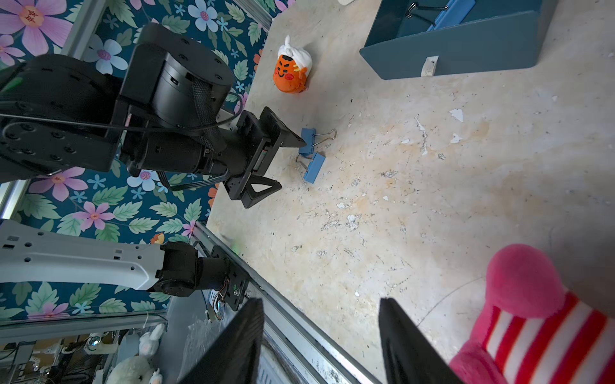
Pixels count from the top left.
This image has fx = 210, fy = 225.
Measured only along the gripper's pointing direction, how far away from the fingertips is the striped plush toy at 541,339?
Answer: 14 mm
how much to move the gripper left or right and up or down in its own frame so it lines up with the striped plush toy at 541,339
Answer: right: 131 mm, down: 43 mm
